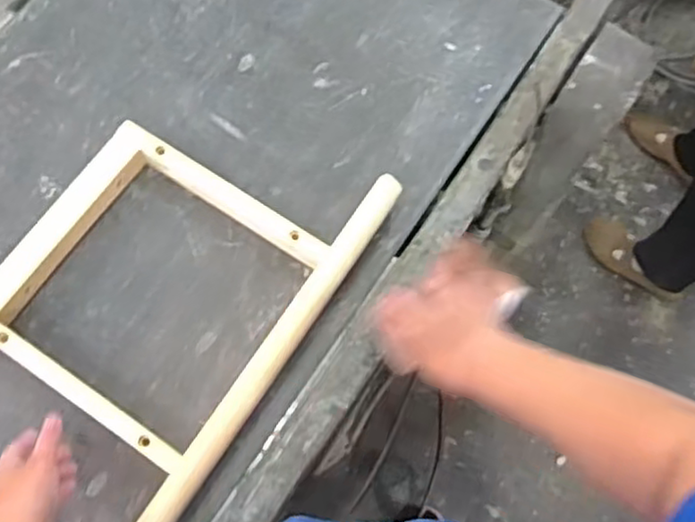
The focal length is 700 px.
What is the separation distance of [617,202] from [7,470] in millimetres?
1393

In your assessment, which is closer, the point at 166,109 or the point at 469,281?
the point at 469,281

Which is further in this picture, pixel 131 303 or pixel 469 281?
pixel 131 303

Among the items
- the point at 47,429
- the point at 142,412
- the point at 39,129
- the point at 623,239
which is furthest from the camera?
the point at 623,239

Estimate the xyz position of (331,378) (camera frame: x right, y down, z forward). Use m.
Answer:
(-0.018, 0.132, 0.791)

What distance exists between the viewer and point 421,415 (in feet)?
4.563

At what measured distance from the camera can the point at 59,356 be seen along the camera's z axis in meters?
0.782

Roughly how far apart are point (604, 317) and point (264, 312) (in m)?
0.996

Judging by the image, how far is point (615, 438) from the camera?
1.476 ft

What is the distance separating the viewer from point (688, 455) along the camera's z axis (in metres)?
0.392

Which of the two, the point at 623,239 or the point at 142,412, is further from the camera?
the point at 623,239

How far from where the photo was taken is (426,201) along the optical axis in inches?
33.91

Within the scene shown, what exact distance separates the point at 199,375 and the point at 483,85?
513 millimetres

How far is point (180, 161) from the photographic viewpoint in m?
0.838

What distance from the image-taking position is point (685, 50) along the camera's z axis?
178.3cm

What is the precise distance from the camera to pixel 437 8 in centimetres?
94.7

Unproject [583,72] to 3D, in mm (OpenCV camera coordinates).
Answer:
(309, -246, 922)

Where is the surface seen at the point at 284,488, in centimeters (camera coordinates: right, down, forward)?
(-6.7, 24.3, 75.0)

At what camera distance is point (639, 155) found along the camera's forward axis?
165.0 cm

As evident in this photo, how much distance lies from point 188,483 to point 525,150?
1.806ft

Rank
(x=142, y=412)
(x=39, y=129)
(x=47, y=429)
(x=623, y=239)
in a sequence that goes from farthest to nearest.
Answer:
(x=623, y=239), (x=39, y=129), (x=142, y=412), (x=47, y=429)

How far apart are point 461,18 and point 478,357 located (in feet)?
1.741

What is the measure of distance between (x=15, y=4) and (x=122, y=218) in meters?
0.358
